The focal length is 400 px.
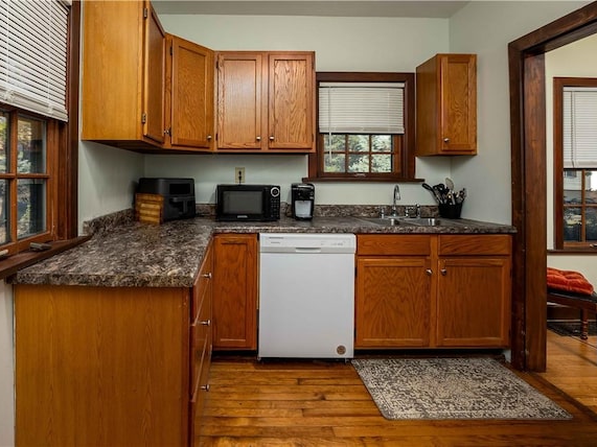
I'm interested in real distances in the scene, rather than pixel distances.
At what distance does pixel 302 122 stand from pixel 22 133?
69.5 inches

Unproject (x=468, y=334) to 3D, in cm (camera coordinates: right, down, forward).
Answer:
(112, 73, 263)

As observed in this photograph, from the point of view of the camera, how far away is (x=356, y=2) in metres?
3.04

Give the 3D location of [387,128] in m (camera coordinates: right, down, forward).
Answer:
(0.74, -0.78, 3.32)

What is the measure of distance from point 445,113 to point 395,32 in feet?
3.01

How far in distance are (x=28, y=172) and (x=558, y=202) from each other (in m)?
3.70

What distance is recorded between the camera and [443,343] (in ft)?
8.64

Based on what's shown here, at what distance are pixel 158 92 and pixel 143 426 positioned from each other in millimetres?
1748

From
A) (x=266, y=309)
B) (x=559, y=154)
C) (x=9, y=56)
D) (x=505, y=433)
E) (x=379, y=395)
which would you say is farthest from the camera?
(x=559, y=154)

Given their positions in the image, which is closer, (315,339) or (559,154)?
(315,339)

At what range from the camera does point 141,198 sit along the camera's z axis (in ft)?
9.49

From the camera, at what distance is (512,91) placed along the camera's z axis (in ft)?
8.24

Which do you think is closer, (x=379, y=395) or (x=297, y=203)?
(x=379, y=395)

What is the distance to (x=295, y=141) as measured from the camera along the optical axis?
2917 mm

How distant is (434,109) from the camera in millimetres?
2970

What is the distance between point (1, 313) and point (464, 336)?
97.6 inches

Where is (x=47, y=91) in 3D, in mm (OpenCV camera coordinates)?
(-1016, -536, 1646)

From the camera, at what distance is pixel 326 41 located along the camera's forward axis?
3.29 meters

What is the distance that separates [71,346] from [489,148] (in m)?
2.72

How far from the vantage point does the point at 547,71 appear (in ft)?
11.1

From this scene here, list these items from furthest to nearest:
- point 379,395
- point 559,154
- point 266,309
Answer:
point 559,154
point 266,309
point 379,395

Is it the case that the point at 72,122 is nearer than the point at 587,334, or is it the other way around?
the point at 72,122

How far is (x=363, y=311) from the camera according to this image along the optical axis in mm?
2605
